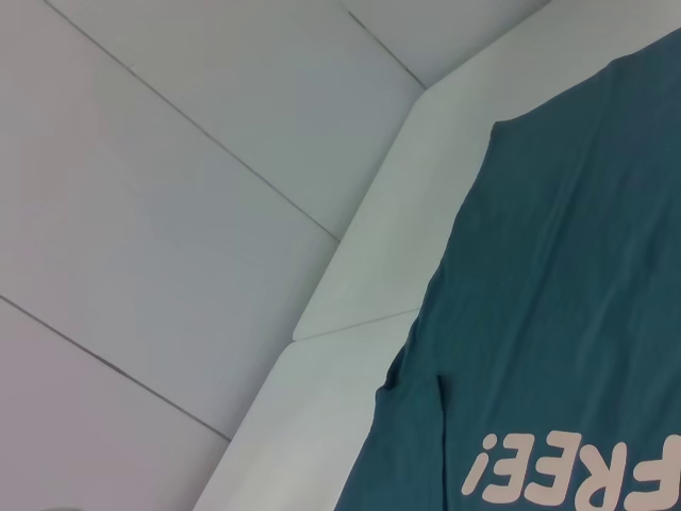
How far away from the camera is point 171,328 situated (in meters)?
0.98

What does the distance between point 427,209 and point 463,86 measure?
301 mm

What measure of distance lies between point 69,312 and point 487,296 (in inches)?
23.48

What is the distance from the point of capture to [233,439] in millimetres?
956

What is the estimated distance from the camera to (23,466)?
0.87 metres

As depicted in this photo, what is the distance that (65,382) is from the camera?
90.2cm

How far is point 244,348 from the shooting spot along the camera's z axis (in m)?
1.03

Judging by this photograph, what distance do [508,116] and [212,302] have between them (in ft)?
1.70

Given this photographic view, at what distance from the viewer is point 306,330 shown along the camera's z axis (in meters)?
0.99

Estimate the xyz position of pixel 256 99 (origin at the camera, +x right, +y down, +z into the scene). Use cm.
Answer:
(-14.9, -26.3, 106.9)

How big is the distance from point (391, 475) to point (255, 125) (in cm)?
66.5

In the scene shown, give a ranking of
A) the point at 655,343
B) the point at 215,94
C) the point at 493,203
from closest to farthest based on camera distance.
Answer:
the point at 655,343, the point at 493,203, the point at 215,94

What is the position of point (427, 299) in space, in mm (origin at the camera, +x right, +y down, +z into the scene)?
(91, 46, 729)

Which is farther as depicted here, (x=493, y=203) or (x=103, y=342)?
(x=103, y=342)

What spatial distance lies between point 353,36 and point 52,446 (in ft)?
2.69

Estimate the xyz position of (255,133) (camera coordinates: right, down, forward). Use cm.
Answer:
(-15.0, -20.7, 106.5)

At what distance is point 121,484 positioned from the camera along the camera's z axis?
0.93m

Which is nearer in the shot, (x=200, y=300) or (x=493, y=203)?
(x=493, y=203)

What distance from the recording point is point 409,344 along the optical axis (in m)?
0.70

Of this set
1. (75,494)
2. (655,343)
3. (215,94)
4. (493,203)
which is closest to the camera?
(655,343)

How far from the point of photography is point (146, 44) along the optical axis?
988 millimetres

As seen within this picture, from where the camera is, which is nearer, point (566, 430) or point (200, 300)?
point (566, 430)

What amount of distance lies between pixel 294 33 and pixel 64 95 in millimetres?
391
